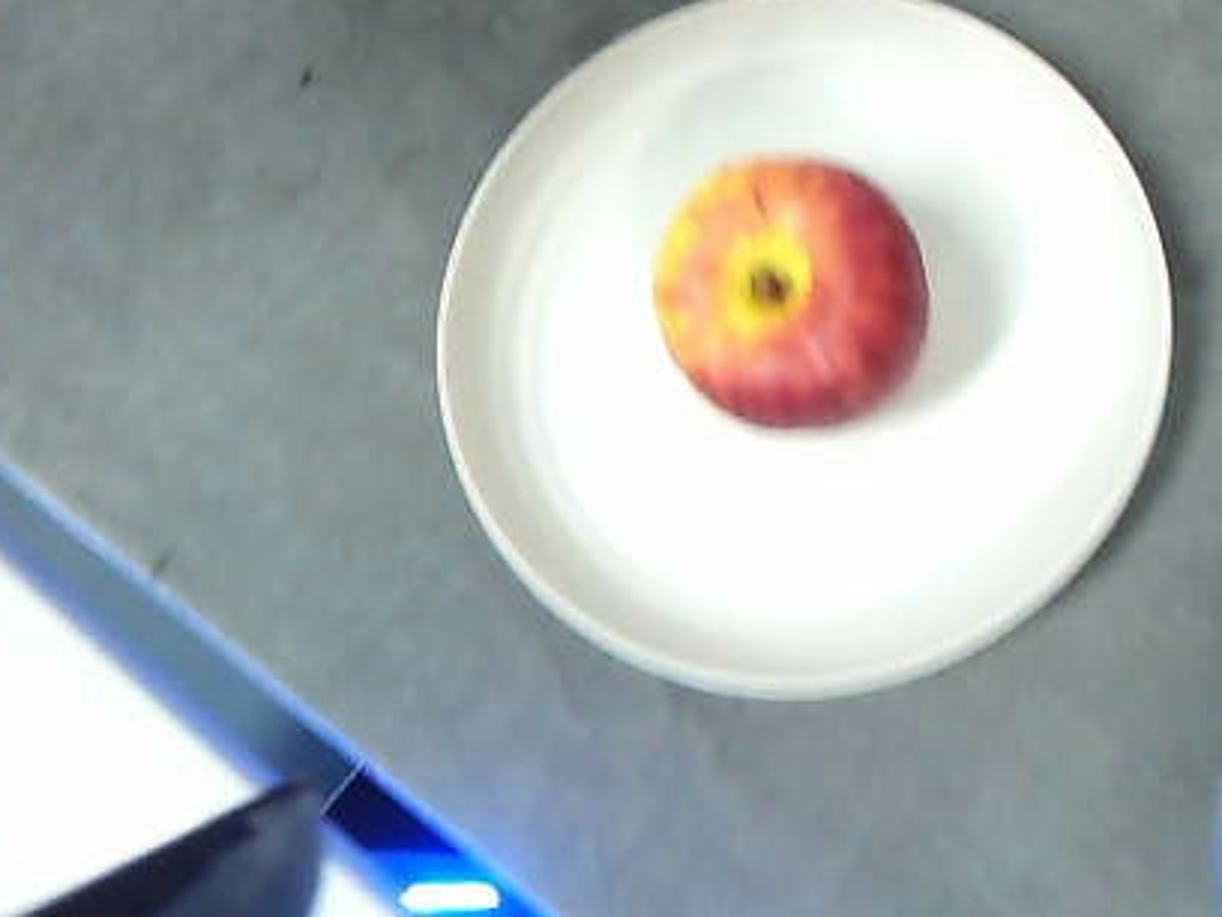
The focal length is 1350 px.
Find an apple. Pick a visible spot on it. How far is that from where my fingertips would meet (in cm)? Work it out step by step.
Where the fingertips would meet: at (798, 816), depth ≈ 13.4 cm
Apple: at (792, 289), depth ≈ 33.4 cm
Ahead = object depth − fingertip depth = 33.4 − 13.4 = 20.0 cm
Right of the fingertips ≈ -0.2 cm
Down from the fingertips ≈ -9.2 cm
Total distance = √(ahead² + right² + down²) = √(20.0² + (-0.2)² + (-9.2)²) = 22.0 cm
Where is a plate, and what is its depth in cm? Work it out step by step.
Location: (738, 558)
Opposite edges: (438, 341), (1169, 341)
Span in pixels = 1169 − 438 = 731 px
True span ≈ 20.2 cm
Depth = focal length × true span / span in pixels = 1350 × 20.2 / 731 = 37.3 cm
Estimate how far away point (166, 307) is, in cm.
41.6
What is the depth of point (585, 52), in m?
0.411
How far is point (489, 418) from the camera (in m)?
0.384
